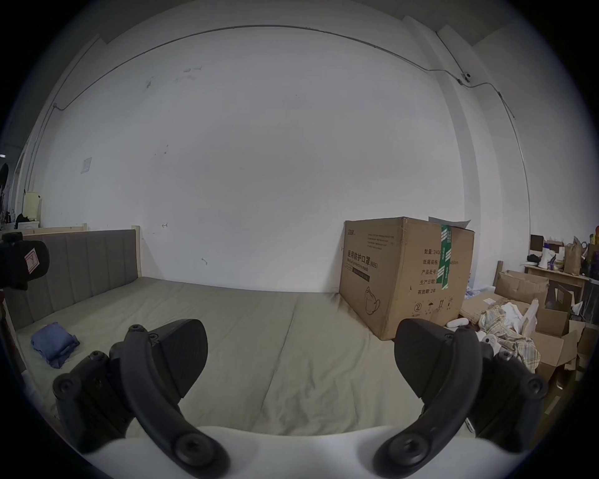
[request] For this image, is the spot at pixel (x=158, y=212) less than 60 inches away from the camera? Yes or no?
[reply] yes
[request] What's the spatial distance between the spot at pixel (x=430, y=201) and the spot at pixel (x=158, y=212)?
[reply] 86.0 inches
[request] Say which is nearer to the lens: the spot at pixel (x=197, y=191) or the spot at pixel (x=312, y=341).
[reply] the spot at pixel (x=312, y=341)
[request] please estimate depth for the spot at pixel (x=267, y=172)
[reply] 42.4 inches
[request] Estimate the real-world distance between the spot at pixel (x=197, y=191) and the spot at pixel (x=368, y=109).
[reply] 57.7 inches
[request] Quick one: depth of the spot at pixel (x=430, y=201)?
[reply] 49.8 inches
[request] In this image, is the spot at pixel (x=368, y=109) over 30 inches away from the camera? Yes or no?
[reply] yes
